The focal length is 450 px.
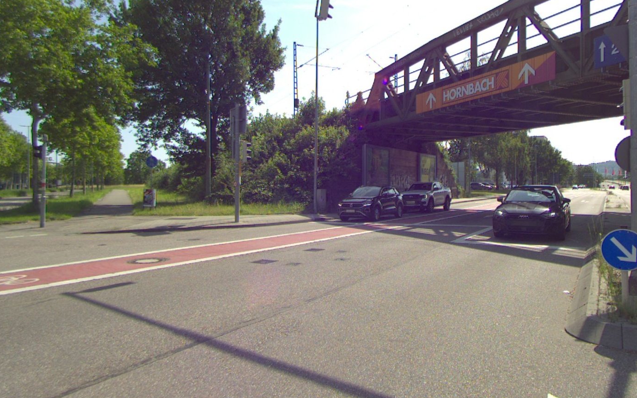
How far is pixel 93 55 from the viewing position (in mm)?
22576

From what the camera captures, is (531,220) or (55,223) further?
(55,223)

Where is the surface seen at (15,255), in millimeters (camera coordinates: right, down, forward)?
(-6460, 1148, 10008)

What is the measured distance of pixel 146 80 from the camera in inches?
1229

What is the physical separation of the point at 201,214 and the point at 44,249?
28.1ft

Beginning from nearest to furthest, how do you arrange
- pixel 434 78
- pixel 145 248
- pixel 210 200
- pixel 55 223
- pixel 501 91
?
pixel 145 248 → pixel 55 223 → pixel 501 91 → pixel 434 78 → pixel 210 200

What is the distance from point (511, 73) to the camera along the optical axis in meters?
18.1

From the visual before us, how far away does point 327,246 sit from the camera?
34.4ft

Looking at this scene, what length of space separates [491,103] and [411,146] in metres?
19.2

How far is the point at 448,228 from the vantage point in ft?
44.8

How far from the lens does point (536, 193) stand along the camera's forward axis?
13.3 m

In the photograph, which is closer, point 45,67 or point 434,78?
point 45,67

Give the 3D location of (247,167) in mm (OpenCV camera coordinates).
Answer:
(-4380, -1876, 28216)

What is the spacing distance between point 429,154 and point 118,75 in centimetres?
2621

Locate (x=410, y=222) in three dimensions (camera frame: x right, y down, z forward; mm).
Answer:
(3223, 799, 15796)

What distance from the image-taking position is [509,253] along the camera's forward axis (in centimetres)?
911

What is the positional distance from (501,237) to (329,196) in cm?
1479

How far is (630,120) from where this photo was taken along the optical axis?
22.8 feet

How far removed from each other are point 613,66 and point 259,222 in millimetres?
13258

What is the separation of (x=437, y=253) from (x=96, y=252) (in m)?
7.44

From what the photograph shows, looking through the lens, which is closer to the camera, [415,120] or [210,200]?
[210,200]

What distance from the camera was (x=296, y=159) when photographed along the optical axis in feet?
92.1

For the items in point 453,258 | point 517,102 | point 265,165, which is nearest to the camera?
point 453,258
